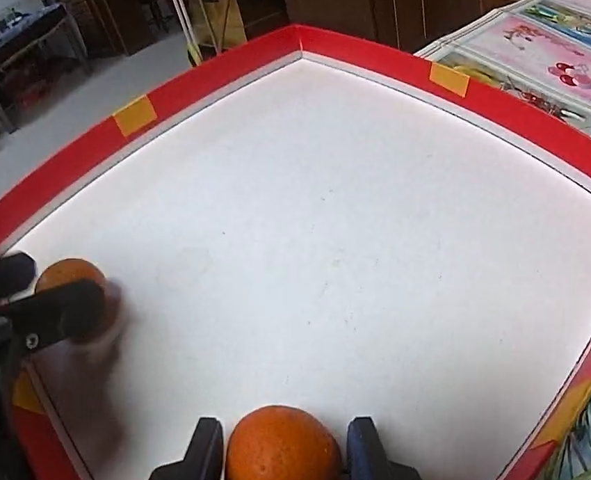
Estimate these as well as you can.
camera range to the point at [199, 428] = 10 cm
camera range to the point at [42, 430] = 12 cm
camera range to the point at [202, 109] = 27 cm
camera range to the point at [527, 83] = 27 cm
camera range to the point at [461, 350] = 13 cm
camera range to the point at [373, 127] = 23 cm
